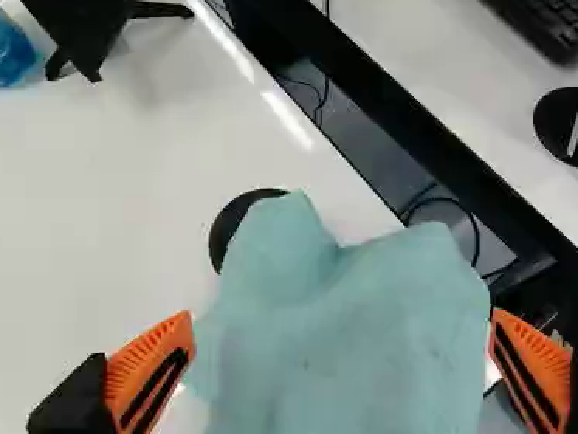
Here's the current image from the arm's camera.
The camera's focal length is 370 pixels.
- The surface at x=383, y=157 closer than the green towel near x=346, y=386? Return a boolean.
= false
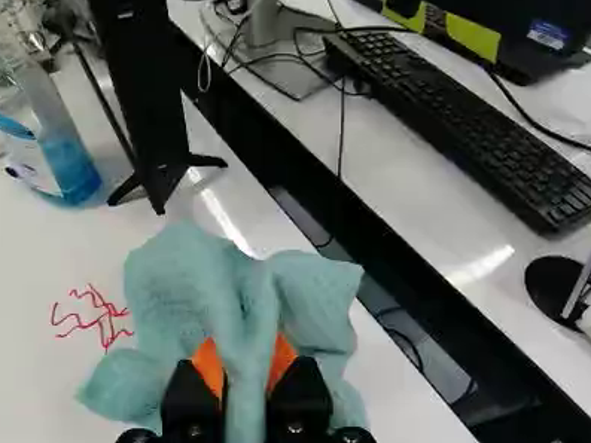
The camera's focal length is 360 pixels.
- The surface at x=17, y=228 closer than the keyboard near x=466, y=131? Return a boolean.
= true
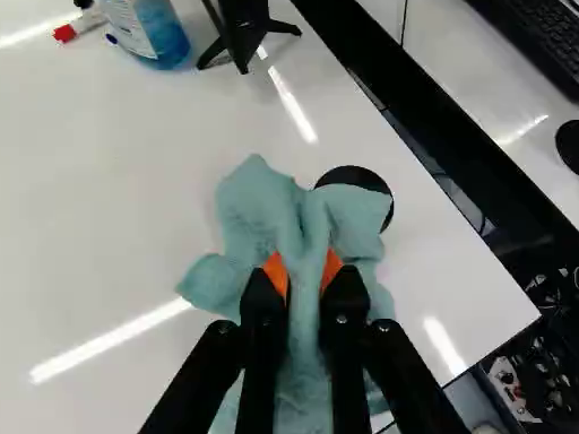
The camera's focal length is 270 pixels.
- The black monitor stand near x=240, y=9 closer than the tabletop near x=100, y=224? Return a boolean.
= true
